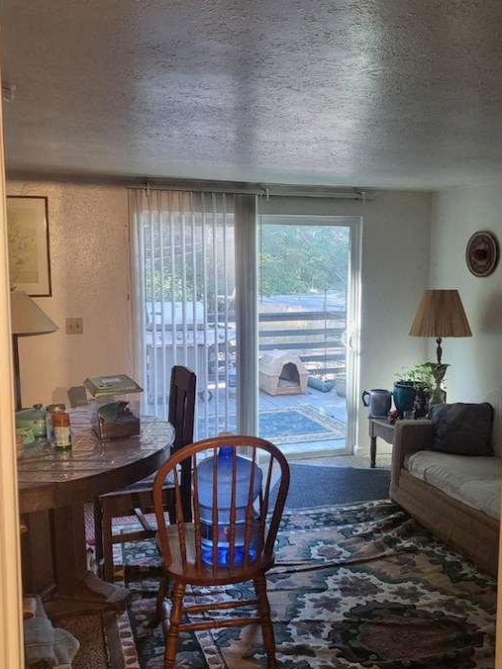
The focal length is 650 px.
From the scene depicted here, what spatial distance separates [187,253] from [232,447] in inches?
104

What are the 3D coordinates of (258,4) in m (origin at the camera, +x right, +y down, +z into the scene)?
(0.02, -0.81, 1.62)

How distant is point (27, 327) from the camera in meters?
2.99

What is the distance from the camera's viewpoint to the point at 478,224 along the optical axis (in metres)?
4.73

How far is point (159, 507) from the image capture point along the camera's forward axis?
2.21m

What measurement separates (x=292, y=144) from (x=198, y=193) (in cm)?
150

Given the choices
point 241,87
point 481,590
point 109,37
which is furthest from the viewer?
point 481,590

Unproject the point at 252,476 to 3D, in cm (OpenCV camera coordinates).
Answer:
(1, 52, 233)

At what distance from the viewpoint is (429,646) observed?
2548 mm

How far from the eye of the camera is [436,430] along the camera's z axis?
3.96m

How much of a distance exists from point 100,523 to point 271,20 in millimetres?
2398

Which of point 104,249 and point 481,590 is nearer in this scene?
point 481,590

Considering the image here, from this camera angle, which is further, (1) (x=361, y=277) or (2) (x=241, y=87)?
(1) (x=361, y=277)

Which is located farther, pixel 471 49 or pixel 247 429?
pixel 247 429

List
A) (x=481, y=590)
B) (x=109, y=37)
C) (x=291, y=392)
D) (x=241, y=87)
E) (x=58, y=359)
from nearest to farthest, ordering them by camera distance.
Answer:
(x=109, y=37), (x=241, y=87), (x=481, y=590), (x=58, y=359), (x=291, y=392)

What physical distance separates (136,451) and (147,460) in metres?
0.09

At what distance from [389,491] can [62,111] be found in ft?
9.77

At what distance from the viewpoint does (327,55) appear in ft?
6.54

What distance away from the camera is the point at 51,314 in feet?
14.8

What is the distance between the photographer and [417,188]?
518cm

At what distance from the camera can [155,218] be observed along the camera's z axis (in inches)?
183

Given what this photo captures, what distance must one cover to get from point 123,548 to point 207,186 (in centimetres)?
255

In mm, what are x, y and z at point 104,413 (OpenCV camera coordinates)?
(-633, 342, 2821)
